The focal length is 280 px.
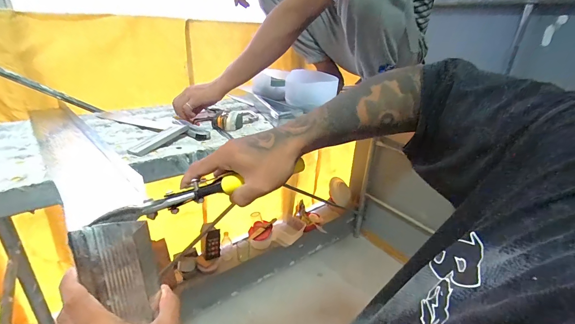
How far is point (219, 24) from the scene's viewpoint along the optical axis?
1.225 metres

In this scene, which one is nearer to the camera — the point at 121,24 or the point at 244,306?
the point at 121,24

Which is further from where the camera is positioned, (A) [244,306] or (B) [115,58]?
(A) [244,306]

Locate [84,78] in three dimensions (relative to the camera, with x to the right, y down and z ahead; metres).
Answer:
(-0.744, -0.306, 1.035)

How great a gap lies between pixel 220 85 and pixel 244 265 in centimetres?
136.4

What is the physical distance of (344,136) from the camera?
37.2 centimetres

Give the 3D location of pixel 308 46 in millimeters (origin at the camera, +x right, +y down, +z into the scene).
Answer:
(79, -441, 1083)

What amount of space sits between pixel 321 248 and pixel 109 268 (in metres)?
1.844

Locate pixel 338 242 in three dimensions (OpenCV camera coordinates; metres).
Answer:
(0.388, 0.607, 2.165)

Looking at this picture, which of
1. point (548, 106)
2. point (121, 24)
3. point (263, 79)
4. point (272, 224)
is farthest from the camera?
point (272, 224)

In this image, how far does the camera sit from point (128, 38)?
1.044 metres

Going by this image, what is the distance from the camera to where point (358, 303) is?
1.732 m

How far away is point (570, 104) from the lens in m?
0.238

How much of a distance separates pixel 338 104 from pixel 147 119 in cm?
58.6

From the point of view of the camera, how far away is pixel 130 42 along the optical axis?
3.467 feet

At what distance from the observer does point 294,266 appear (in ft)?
6.321

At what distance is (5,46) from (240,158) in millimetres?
1001

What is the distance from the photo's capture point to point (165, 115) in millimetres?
779

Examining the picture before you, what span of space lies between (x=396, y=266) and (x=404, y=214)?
0.336m

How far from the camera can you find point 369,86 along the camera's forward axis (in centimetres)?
37.6

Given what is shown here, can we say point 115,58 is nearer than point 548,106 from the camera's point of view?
No

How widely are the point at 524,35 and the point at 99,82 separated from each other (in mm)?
1835

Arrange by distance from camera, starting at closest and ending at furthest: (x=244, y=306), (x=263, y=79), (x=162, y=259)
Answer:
(x=263, y=79)
(x=162, y=259)
(x=244, y=306)
